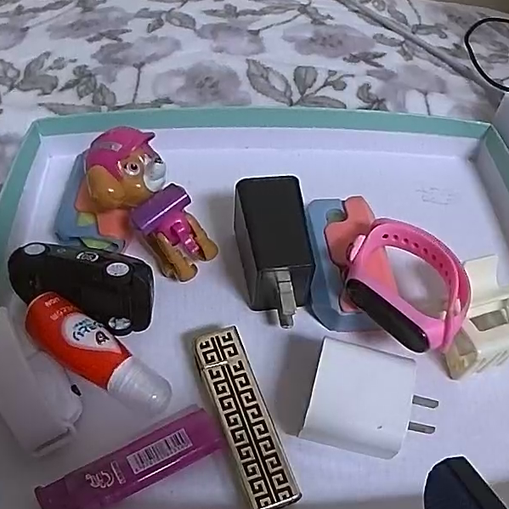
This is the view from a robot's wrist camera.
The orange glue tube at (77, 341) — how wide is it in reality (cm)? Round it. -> 2 cm
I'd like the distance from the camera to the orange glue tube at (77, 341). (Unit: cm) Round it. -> 22 cm
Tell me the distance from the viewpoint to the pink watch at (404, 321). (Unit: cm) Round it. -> 20 cm
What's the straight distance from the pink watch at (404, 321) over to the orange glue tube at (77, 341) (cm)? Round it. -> 14 cm
